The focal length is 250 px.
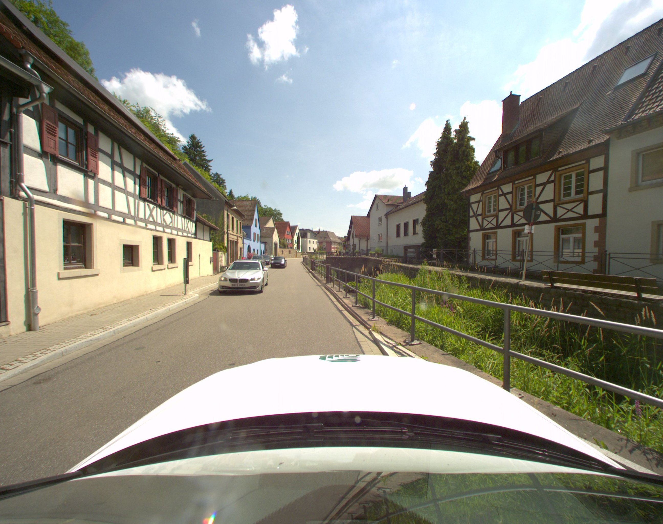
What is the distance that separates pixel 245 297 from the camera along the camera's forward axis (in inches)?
384

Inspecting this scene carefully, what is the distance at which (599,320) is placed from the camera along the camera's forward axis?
535 centimetres

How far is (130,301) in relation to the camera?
7.95m

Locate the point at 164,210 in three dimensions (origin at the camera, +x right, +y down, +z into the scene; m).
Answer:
(-7.98, -2.30, 11.54)

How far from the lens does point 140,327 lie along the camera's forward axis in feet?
18.6

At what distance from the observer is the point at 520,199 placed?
1476cm

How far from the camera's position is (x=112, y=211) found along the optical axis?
7785 millimetres

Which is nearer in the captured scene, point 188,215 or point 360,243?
point 188,215

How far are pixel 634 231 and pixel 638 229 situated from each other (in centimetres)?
11

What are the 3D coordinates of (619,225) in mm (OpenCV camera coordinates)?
(11797, -1460, 10336)

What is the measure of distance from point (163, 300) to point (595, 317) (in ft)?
38.9

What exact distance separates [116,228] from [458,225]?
871 inches

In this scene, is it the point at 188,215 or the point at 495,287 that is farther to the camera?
the point at 188,215

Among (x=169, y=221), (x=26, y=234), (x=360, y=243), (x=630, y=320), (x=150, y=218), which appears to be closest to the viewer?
(x=26, y=234)

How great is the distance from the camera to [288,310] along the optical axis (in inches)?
290

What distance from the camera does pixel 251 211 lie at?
46363 mm

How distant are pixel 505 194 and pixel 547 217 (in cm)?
312

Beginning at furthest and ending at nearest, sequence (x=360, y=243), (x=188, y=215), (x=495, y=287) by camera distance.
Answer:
(x=360, y=243) → (x=188, y=215) → (x=495, y=287)

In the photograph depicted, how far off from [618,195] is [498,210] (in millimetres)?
5806

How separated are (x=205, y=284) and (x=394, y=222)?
27291 mm

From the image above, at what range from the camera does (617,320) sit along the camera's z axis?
5069 millimetres

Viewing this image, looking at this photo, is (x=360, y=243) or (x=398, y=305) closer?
(x=398, y=305)

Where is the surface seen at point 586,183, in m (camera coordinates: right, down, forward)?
(11.49, -3.46, 11.37)
